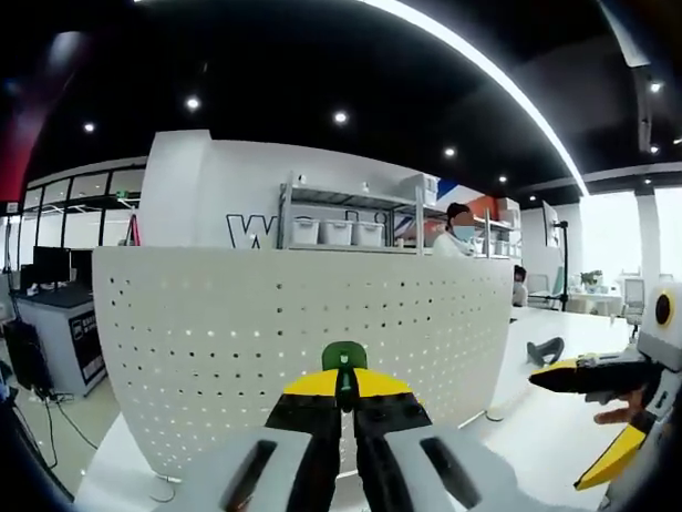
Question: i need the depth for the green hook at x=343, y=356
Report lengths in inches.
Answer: About 4.7 inches.

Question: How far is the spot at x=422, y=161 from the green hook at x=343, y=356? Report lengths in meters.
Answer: About 3.752 meters.

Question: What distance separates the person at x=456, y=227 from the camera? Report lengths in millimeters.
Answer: About 1561 millimeters.

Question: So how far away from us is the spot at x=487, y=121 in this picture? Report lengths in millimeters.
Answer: About 2218 millimeters.

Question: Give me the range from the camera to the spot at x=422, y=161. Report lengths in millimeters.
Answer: About 3299 millimeters.

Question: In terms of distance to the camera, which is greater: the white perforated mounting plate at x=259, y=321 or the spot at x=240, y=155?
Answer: The spot at x=240, y=155.

